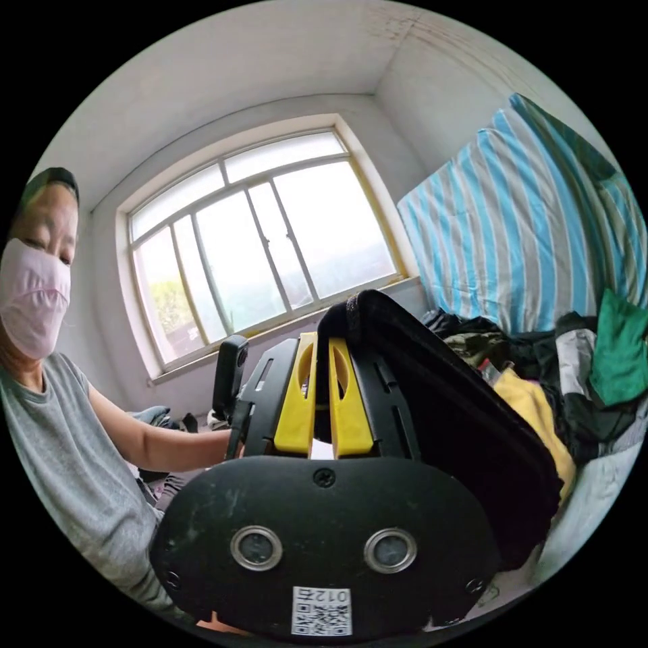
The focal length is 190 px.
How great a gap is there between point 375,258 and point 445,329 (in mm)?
981

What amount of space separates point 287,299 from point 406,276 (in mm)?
1181

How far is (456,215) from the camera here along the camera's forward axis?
33.57 inches

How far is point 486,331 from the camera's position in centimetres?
84.6

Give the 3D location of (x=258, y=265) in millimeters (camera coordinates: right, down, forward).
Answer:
(-566, -537, 1477)

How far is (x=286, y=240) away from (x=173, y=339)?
1399 mm

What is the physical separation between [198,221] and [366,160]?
1618mm

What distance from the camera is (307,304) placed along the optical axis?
61.58 inches

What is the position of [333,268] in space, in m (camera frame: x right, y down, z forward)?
(0.066, -0.535, 1.600)

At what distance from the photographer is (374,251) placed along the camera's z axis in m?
1.646

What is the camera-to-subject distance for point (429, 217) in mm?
1070

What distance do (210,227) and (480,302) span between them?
215.2cm

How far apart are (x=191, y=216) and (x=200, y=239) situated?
27.8cm

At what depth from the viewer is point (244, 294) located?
4.919 feet

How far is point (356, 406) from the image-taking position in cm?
7.3

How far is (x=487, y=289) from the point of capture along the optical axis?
862mm

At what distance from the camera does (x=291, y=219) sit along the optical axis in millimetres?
1454

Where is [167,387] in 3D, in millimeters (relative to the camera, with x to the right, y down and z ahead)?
(-1490, 540, 1367)
